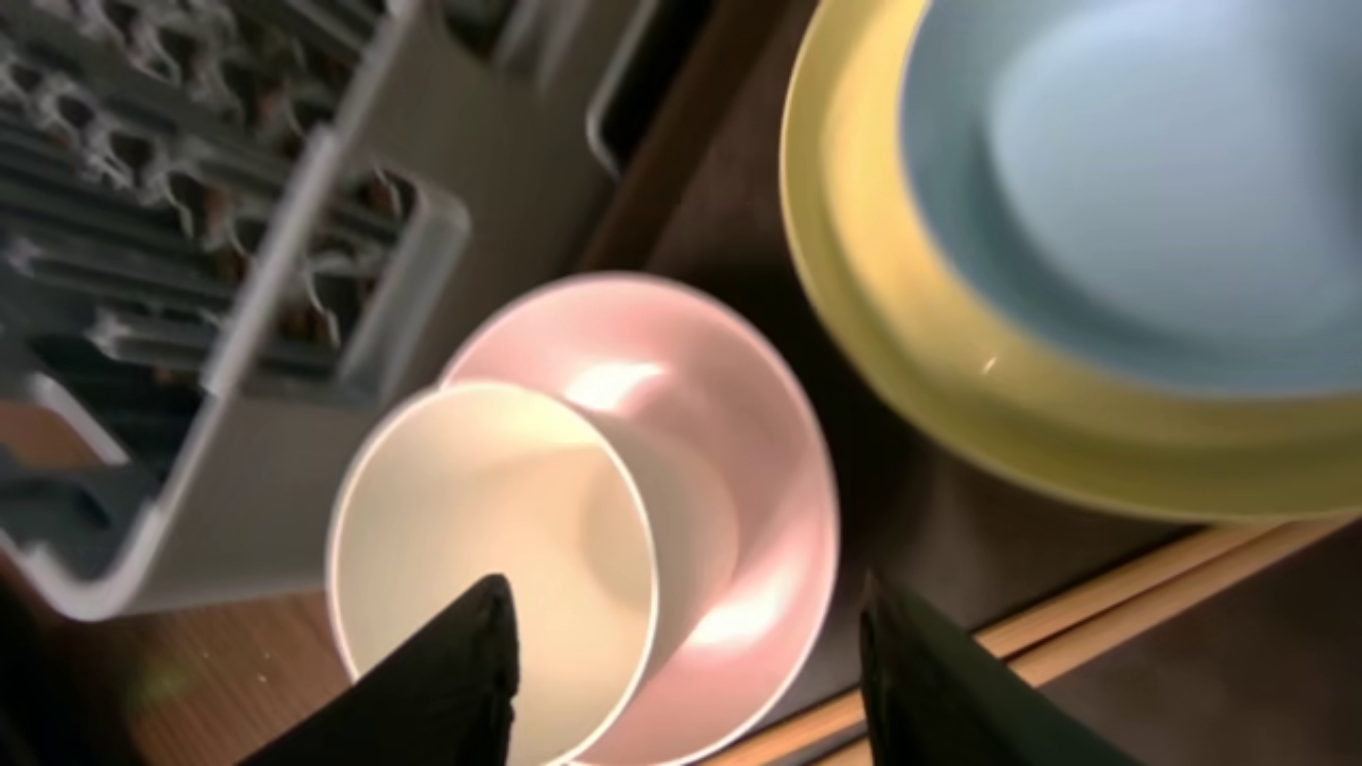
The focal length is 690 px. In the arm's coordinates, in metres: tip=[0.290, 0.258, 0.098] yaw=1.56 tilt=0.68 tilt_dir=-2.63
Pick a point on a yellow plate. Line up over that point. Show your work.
Yellow plate: at (1122, 447)
Going straight down, the gripper lands at: (795, 569)
Error right in the image ~ 0.075 m
Error up in the image ~ 0.029 m
Image right, in the arm's axes = (cos(yaw), sin(yaw)) = (cos(1.56), sin(1.56)) = (0.011, 1.000)
Image up, in the arm's axes = (-sin(yaw), cos(yaw)) = (-1.000, 0.011)
Move = error right * image right + error up * image up = 0.075 * (0.011, 1.000) + 0.029 * (-1.000, 0.011) = (-0.028, 0.075) m
New position = tip + move = (0.290, 0.258) + (-0.028, 0.075) = (0.262, 0.333) m
Distance to move = sqrt((-0.028)**2 + 0.075**2) = 0.080 m
Lined up before moving (within 0.02 m)? 0.080 >= 0.02, so no
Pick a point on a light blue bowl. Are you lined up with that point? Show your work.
Light blue bowl: at (1133, 128)
Going straight down, the gripper lands at: (795, 569)
Error right in the image ~ 0.084 m
Error up in the image ~ 0.110 m
Image right, in the arm's axes = (cos(yaw), sin(yaw)) = (cos(1.56), sin(1.56)) = (0.011, 1.000)
Image up, in the arm's axes = (-sin(yaw), cos(yaw)) = (-1.000, 0.011)
Move = error right * image right + error up * image up = 0.084 * (0.011, 1.000) + 0.110 * (-1.000, 0.011) = (-0.109, 0.085) m
New position = tip + move = (0.290, 0.258) + (-0.109, 0.085) = (0.181, 0.343) m
Distance to move = sqrt((-0.109)**2 + 0.085**2) = 0.138 m
Lined up (within 0.02 m)? 0.138 >= 0.02, so no
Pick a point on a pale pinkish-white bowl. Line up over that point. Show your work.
Pale pinkish-white bowl: at (618, 341)
Going straight down, the gripper lands at: (795, 569)
Error right in the image ~ -0.050 m
Error up in the image ~ 0.060 m
Image right, in the arm's axes = (cos(yaw), sin(yaw)) = (cos(1.56), sin(1.56)) = (0.011, 1.000)
Image up, in the arm's axes = (-sin(yaw), cos(yaw)) = (-1.000, 0.011)
Move = error right * image right + error up * image up = -0.050 * (0.011, 1.000) + 0.060 * (-1.000, 0.011) = (-0.061, -0.049) m
New position = tip + move = (0.290, 0.258) + (-0.061, -0.049) = (0.229, 0.209) m
Distance to move = sqrt((-0.061)**2 + (-0.049)**2) = 0.078 m
Lined up before moving (within 0.02 m)? 0.078 >= 0.02, so no
